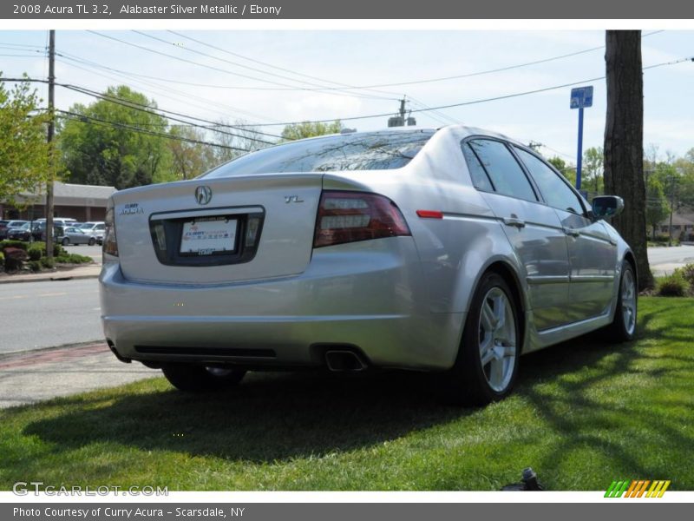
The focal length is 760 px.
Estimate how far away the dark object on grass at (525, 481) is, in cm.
270.5
